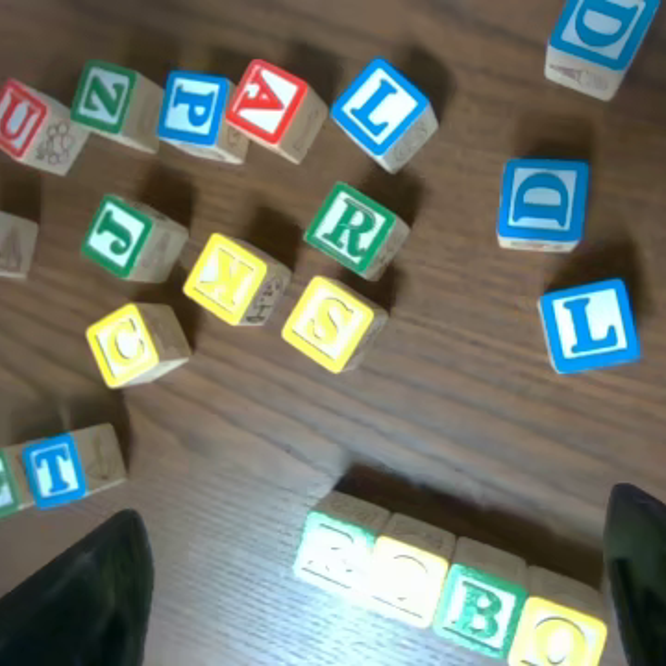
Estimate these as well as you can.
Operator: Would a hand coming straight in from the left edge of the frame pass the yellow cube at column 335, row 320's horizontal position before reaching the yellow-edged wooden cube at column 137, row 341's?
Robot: no
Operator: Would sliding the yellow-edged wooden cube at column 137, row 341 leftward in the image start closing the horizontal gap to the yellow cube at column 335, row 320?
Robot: no
